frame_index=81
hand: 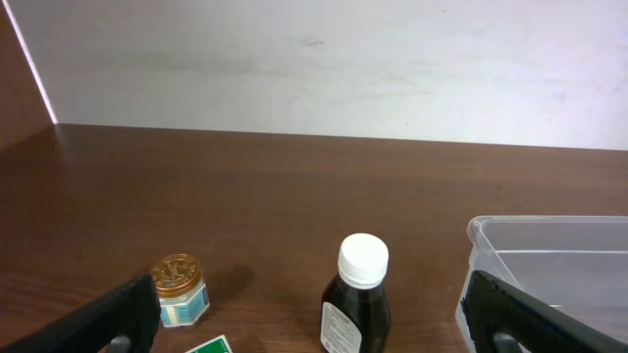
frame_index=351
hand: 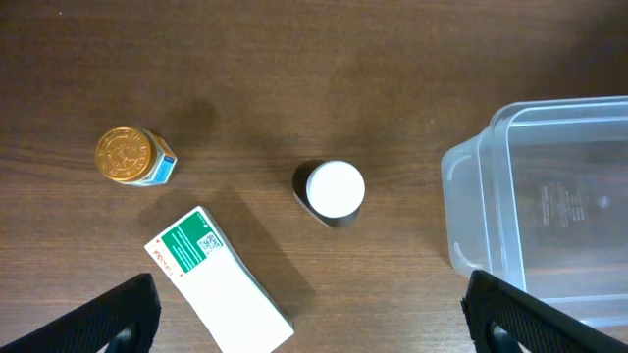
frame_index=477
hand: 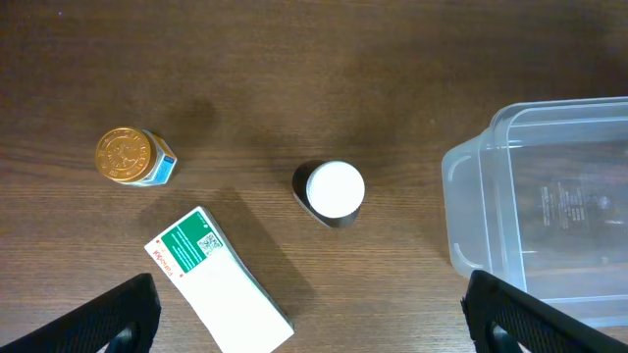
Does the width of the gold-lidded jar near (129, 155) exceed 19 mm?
yep
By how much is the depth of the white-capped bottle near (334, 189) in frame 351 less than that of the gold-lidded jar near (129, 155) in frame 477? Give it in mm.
57 mm
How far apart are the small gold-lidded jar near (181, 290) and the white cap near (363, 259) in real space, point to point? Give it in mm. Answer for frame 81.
about 146 mm
